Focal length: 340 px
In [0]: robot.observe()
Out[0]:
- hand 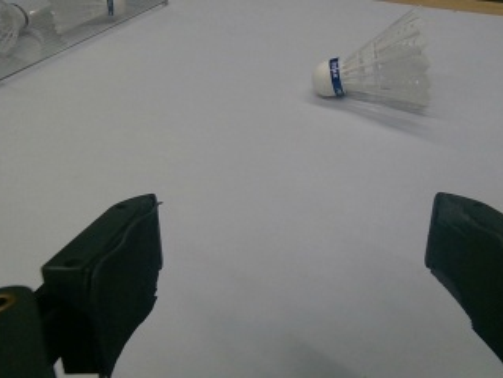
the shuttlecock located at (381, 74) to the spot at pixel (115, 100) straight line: 20 centimeters
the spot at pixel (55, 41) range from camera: 38 centimeters
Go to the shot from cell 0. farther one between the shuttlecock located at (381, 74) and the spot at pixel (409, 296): the shuttlecock located at (381, 74)
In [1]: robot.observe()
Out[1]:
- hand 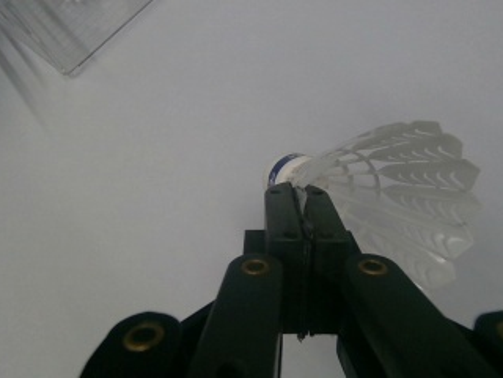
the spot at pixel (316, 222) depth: 8 centimeters
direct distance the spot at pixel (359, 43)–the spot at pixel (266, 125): 8 centimeters
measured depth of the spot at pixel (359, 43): 22 centimeters
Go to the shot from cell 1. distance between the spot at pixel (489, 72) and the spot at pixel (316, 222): 18 centimeters
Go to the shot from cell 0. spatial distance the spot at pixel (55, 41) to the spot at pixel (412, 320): 42 centimeters
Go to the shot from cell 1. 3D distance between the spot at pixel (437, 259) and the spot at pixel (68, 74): 30 centimeters
